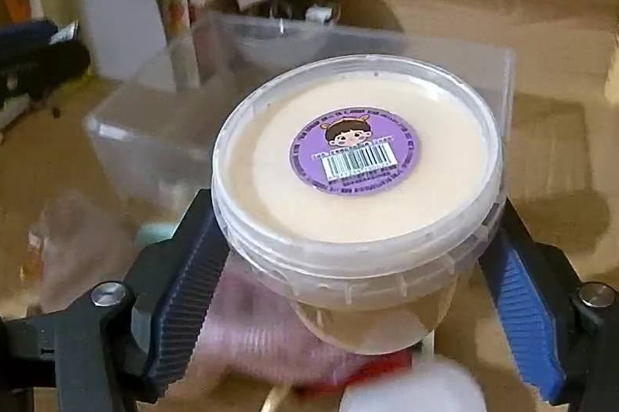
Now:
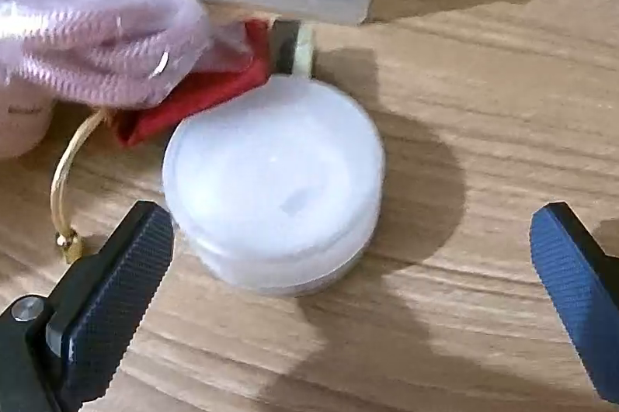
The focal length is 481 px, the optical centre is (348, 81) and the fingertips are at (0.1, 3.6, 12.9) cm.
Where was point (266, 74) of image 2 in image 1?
[408, 358]
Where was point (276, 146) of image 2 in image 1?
[415, 408]
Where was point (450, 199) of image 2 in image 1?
out of view
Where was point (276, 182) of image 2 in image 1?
out of view
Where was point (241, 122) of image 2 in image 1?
[391, 390]
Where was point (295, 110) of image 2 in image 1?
[427, 382]
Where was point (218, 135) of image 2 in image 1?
[375, 401]
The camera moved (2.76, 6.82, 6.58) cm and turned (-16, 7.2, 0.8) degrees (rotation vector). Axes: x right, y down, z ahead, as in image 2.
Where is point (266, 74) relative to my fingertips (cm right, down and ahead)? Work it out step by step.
In image 1: (408, 358)
Lens distortion: too large to triangulate
Depth ≈ 14.4 cm
Right of the camera = (x - centre x) * depth / focal length = (266 - 348) * 14.4 / 481 = -2.5 cm
Down from the camera = (y - centre y) * depth / focal length = (74 - 81) * 14.4 / 481 = -0.2 cm
Offset = (right, down, depth) - fingertips = (-2.5, -0.2, 14.4) - (0.1, 3.6, 12.9) = (-2.6, -3.8, 1.5) cm
Between the fingers? no
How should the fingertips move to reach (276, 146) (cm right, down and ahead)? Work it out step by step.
In image 1: (415, 408)
Lens distortion: too large to triangulate
Depth ≈ 13.6 cm
Right of the camera = (x - centre x) * depth / focal length = (276 - 348) * 13.6 / 481 = -2.0 cm
Down from the camera = (y - centre y) * depth / focal length = (146 - 81) * 13.6 / 481 = 1.8 cm
Offset = (right, down, depth) - fingertips = (-2.0, 1.8, 13.6) - (0.1, 3.6, 12.9) = (-2.1, -1.8, 0.7) cm
Between the fingers? maybe
